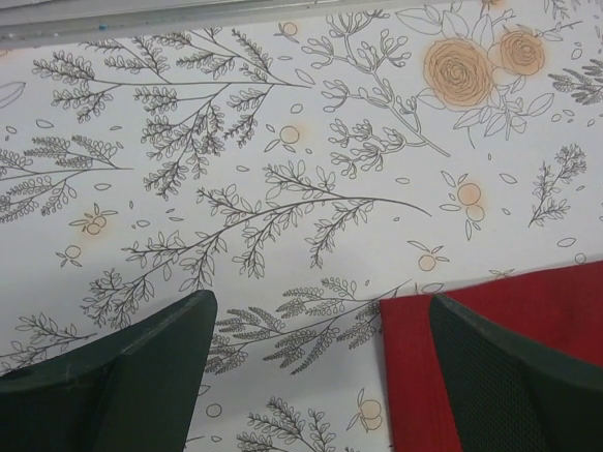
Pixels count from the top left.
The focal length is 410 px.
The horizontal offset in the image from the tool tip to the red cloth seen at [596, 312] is 0.14 m right.
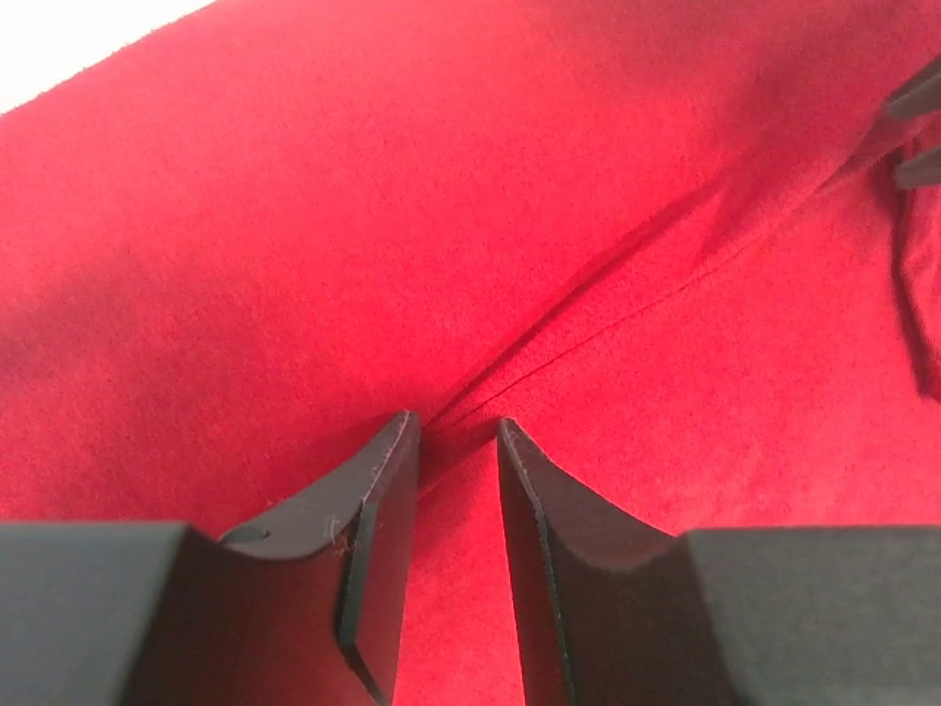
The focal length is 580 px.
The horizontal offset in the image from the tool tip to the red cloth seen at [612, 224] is 0.04 m right.
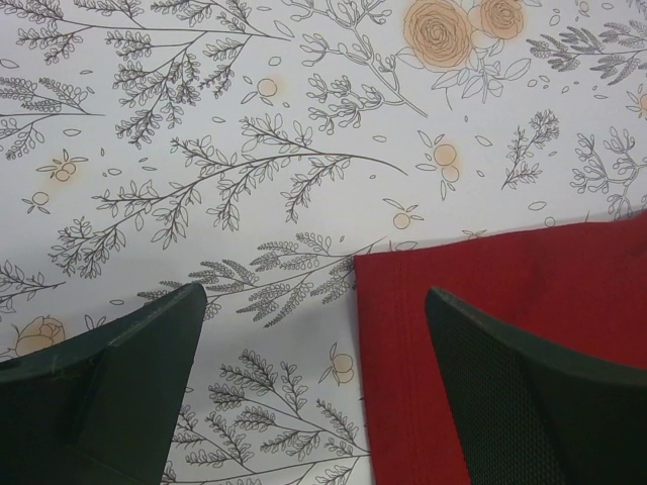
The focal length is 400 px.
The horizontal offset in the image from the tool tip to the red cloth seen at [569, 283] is 0.14 m right.
